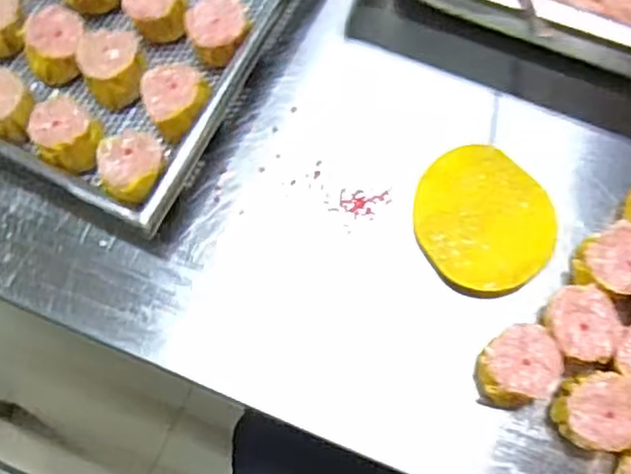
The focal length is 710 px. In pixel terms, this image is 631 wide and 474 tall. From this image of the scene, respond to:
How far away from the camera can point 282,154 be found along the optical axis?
0.421 m

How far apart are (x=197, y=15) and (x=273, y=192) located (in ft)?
0.362

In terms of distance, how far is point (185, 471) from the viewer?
1176mm

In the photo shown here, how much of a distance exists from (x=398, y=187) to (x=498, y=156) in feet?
0.194

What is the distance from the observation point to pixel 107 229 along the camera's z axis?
409mm

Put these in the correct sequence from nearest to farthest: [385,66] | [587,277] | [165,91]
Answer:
[587,277] → [165,91] → [385,66]

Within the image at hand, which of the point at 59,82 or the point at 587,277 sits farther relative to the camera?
the point at 59,82

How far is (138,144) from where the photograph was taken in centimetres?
39.0

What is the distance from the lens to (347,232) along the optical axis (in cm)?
40.2

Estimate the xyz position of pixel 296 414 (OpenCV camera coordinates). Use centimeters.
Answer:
(-1.0, 9.5, 37.9)

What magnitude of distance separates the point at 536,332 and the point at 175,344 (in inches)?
7.54

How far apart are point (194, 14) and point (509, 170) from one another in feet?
0.658

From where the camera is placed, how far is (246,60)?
0.412 meters

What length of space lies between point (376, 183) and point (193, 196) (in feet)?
0.352

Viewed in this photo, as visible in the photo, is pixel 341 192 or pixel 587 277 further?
pixel 341 192

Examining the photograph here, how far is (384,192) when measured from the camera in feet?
1.342

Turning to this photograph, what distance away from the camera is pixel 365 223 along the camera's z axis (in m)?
0.404

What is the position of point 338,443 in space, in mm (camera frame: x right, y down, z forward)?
(12, 109, 374)

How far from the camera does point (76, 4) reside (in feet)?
1.432

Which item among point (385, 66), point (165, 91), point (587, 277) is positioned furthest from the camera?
point (385, 66)

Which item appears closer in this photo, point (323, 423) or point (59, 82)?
point (323, 423)

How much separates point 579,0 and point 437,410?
0.775 feet

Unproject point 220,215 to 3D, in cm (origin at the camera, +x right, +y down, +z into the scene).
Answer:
(-5.5, -1.2, 41.1)
